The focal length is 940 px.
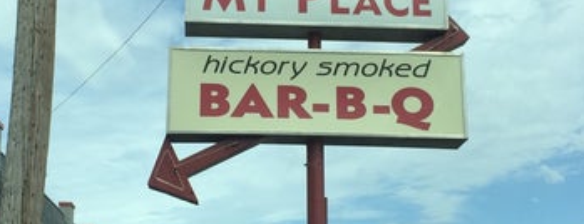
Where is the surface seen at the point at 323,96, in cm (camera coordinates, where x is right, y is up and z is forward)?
(40, 20, 1199)

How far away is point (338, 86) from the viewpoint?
39.7ft

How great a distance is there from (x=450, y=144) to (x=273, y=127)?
2306 millimetres

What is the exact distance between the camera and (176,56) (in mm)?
12025

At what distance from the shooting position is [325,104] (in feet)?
39.3

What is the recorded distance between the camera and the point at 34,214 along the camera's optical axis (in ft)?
21.5

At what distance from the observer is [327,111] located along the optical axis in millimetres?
11947

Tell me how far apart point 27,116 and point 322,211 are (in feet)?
18.1

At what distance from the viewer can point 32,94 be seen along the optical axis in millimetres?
6668

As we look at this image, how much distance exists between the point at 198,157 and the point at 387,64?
8.95 feet

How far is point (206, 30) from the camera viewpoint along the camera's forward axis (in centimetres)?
1218

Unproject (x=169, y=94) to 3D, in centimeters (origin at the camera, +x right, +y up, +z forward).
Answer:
(-154, 22, 1183)

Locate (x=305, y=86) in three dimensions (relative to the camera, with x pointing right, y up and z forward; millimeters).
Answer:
(169, 331, 12011)

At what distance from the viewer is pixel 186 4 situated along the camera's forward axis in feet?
39.2

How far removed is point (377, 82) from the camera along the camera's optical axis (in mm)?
12154

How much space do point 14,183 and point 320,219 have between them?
5541mm

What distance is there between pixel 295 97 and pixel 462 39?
2420 millimetres

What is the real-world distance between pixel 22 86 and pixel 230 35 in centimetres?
595
